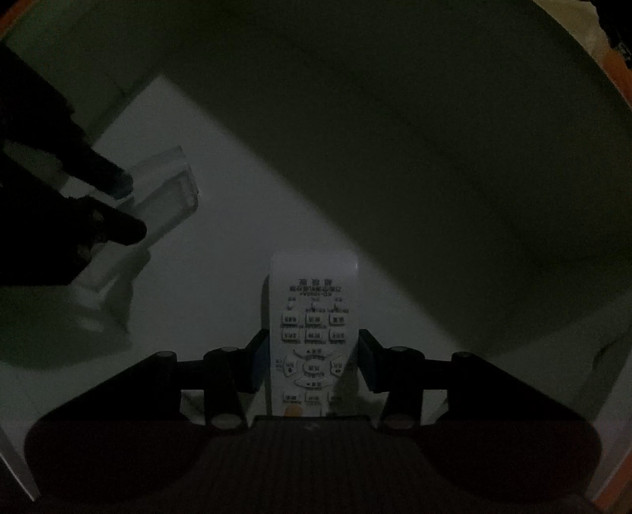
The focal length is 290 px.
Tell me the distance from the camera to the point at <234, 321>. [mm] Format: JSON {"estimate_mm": 169}
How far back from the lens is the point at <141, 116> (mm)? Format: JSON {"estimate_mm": 176}
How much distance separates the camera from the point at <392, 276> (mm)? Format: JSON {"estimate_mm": 173}
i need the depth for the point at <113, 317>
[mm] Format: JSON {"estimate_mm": 166}
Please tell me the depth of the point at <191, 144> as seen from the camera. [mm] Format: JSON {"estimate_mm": 175}
